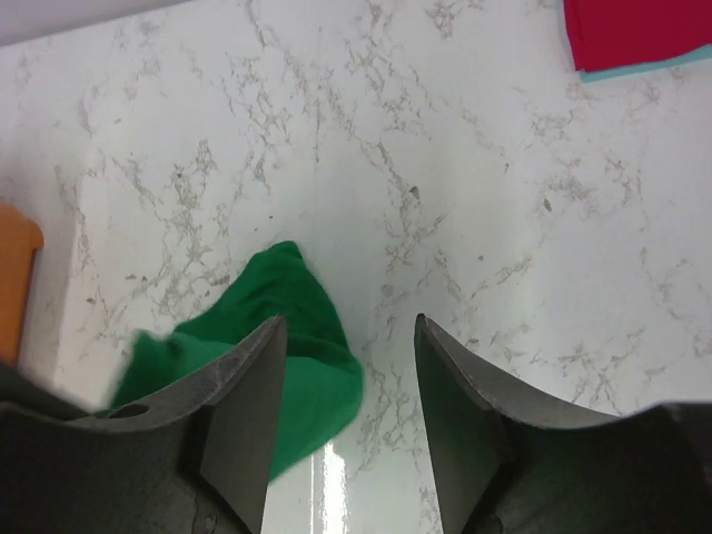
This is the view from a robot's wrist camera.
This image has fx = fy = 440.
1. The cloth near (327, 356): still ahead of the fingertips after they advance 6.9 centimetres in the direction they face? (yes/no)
Yes
